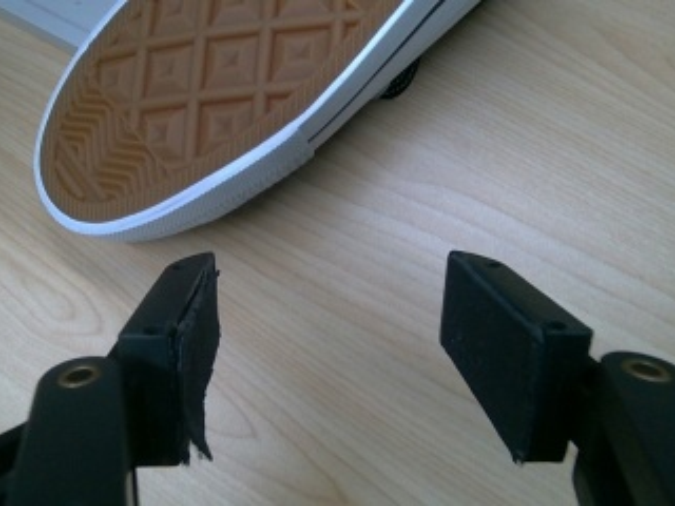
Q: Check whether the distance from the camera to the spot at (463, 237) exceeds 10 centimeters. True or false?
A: true
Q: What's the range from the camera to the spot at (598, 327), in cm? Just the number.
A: 18.7
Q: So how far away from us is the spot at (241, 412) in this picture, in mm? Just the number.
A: 174
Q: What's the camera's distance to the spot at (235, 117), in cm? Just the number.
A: 14.9
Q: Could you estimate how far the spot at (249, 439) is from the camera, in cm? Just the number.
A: 17.2
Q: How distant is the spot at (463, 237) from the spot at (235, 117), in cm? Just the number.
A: 10.5
